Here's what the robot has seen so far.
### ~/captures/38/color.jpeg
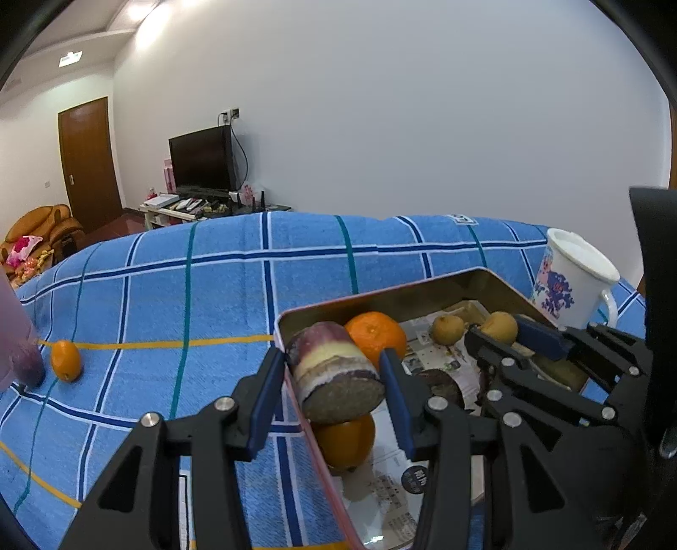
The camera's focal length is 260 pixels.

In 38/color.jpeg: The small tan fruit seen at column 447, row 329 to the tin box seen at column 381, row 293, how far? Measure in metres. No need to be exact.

0.06 m.

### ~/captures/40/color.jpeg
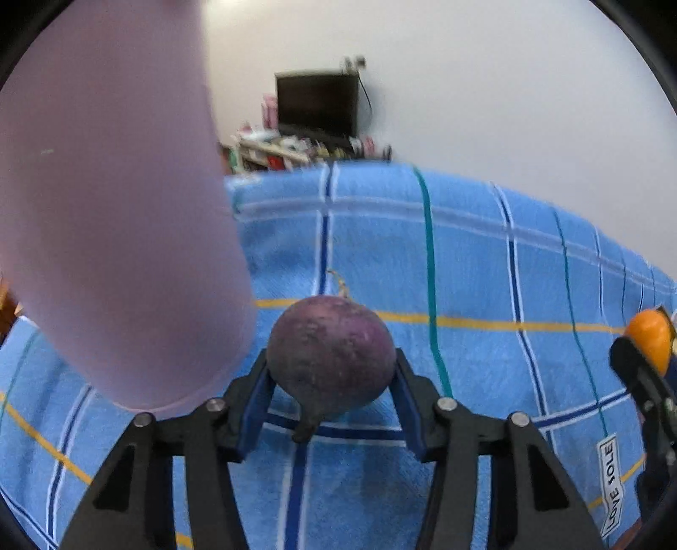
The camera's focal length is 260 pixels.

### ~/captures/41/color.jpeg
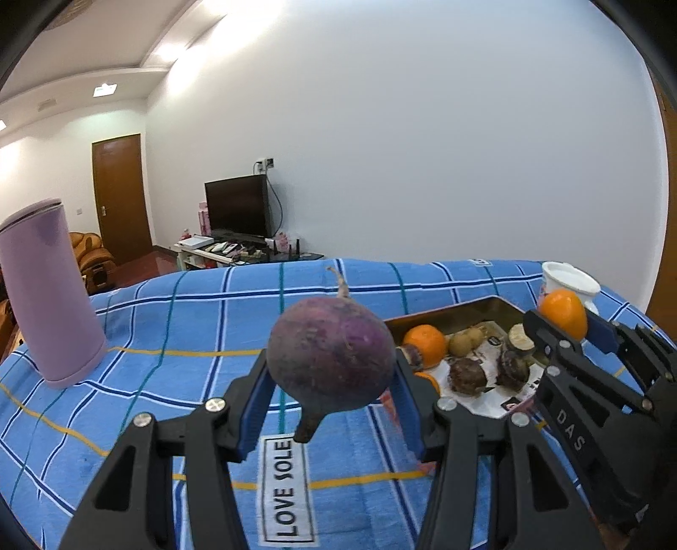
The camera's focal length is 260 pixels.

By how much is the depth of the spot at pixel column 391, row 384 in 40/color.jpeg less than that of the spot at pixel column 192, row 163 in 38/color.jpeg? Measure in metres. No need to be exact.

1.43 m.

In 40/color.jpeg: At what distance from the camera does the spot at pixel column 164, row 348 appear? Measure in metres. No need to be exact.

0.09 m.

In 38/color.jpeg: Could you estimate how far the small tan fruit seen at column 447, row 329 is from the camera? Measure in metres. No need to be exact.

0.19 m.

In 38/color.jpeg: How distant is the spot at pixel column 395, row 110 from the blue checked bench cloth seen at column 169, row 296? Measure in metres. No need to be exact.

1.16 m.

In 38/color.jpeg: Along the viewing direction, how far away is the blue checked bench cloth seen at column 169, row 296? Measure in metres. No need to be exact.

0.21 m.

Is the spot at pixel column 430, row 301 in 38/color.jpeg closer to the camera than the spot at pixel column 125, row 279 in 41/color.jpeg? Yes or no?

Yes.

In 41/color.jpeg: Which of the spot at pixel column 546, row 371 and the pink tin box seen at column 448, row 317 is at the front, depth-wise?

The spot at pixel column 546, row 371.

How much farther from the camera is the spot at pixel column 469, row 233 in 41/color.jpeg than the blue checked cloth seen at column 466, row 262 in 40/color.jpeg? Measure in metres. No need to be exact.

0.93 m.

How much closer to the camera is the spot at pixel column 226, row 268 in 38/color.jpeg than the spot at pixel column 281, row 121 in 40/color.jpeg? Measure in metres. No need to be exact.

1.46 m.

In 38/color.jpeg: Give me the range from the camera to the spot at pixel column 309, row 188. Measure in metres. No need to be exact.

1.36 m.

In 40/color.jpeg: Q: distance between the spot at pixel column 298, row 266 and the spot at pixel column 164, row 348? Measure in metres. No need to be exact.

0.11 m.

